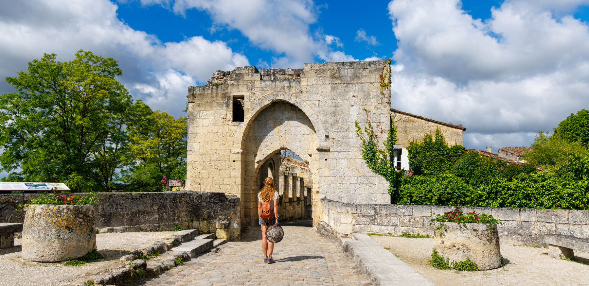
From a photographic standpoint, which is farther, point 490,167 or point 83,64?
point 83,64

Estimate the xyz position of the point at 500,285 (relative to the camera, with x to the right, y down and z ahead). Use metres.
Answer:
(2.29, 1.58, 3.88)

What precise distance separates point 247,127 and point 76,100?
9.27m

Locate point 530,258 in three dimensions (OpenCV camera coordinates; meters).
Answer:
(3.76, 1.83, 5.55)

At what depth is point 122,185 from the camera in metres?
19.1

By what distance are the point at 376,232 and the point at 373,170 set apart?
3.93 m

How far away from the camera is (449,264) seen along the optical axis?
183 inches

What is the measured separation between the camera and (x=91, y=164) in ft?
54.1

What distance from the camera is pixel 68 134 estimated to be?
15.6 meters

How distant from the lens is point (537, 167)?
52.5 ft

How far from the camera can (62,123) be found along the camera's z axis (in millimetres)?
15867

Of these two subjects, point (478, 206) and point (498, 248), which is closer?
point (498, 248)

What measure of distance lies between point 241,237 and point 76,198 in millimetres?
5273

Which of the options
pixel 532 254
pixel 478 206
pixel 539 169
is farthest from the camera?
pixel 539 169

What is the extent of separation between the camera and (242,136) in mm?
12406

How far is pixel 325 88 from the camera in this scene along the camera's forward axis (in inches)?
478

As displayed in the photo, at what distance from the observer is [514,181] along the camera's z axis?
902cm

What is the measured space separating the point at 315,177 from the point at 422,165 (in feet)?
19.9

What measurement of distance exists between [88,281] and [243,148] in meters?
9.18

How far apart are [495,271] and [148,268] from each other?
4523mm

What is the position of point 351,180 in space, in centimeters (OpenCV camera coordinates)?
(193, 129, 1183)

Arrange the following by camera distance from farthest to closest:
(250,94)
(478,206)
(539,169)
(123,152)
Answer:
1. (123,152)
2. (539,169)
3. (250,94)
4. (478,206)

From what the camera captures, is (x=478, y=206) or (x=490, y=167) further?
(x=490, y=167)
